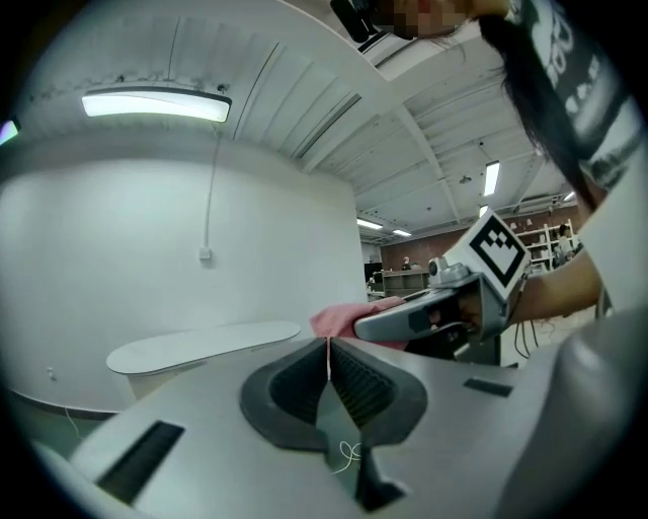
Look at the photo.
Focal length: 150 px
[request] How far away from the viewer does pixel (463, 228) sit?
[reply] 397cm
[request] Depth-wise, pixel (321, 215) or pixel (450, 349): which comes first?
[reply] pixel (450, 349)
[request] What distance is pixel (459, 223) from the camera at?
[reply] 407cm
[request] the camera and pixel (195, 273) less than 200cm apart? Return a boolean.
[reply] true
